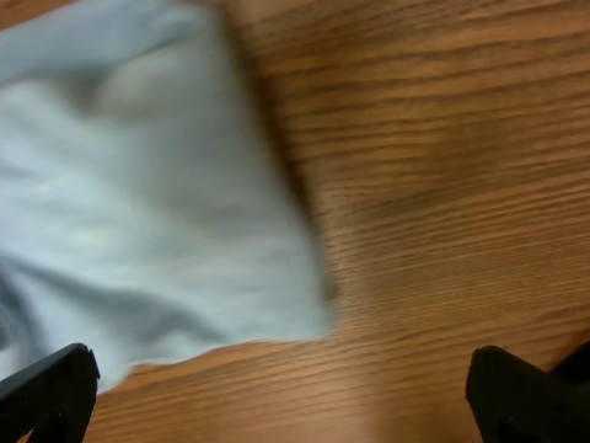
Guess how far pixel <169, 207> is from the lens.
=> About 19.7 cm.
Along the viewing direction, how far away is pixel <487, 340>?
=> About 24.2 cm.
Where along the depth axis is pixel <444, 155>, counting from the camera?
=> About 18.4 cm.
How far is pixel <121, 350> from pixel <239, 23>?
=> About 20.3 cm.
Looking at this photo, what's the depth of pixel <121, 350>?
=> About 24.7 cm.
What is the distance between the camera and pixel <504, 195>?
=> About 19.4 cm.
